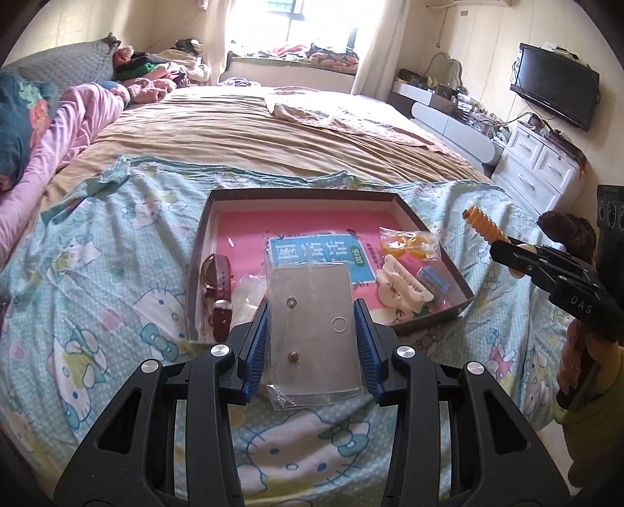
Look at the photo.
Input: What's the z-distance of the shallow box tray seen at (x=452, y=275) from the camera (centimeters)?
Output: ~27.2 centimeters
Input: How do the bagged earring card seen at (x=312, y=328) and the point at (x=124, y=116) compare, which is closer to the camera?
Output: the bagged earring card seen at (x=312, y=328)
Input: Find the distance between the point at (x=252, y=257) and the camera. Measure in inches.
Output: ~10.9 inches
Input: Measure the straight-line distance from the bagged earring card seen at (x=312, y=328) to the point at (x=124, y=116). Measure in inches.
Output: ~49.6 inches
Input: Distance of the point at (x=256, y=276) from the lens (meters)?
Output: ~0.252 meters
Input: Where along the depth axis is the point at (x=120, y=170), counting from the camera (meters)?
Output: ~0.366 meters
